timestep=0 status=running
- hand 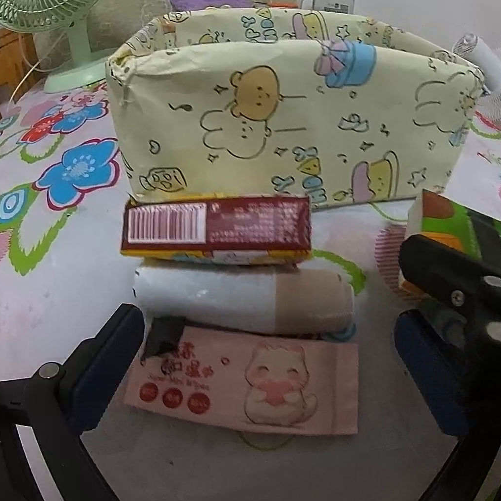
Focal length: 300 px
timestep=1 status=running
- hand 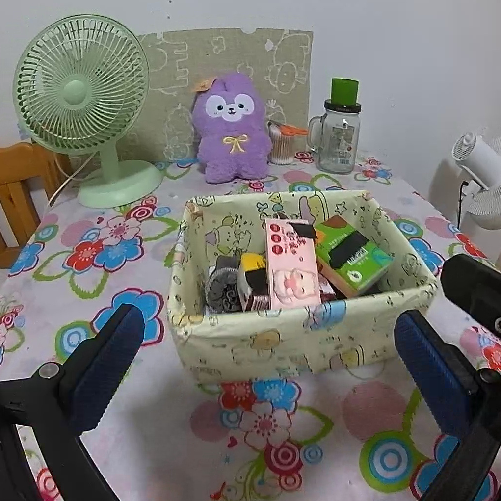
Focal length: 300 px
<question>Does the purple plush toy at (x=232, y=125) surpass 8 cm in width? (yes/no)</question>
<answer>yes</answer>
